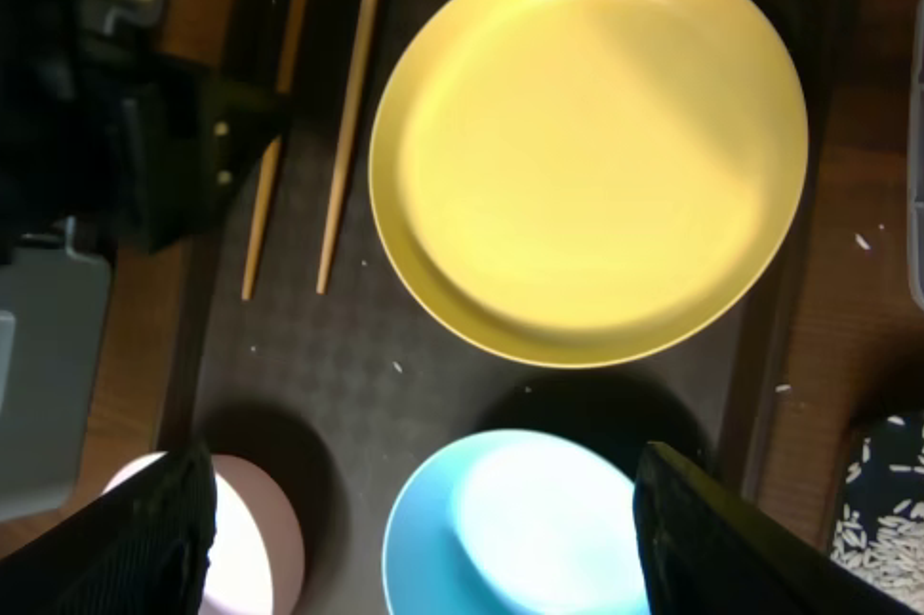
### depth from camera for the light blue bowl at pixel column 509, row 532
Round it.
~28 cm

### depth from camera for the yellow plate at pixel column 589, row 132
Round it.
~28 cm

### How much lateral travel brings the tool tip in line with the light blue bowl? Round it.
right 4 cm

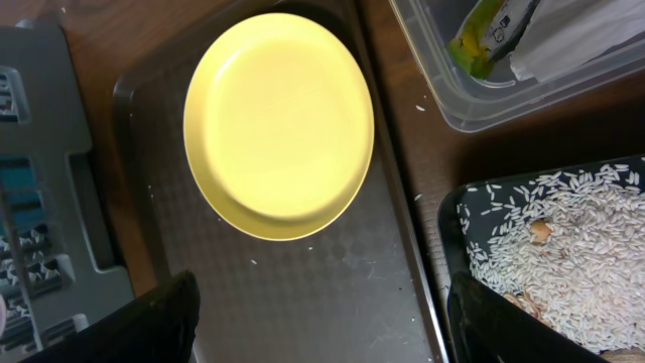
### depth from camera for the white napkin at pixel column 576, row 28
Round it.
~16 cm

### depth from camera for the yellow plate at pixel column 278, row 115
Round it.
~28 cm

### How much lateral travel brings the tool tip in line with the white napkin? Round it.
right 13 cm

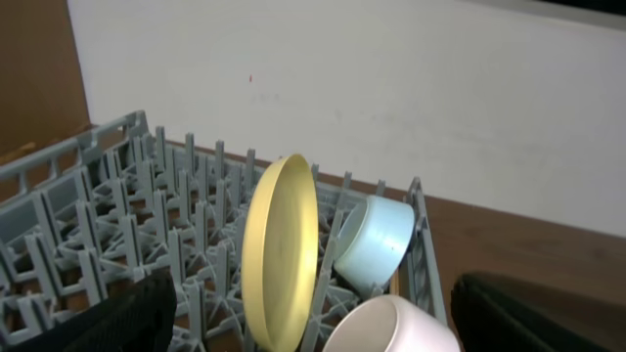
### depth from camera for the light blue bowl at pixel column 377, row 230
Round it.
~34 cm

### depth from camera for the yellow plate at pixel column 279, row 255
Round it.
~32 cm

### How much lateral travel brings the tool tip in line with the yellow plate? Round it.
left 4 cm

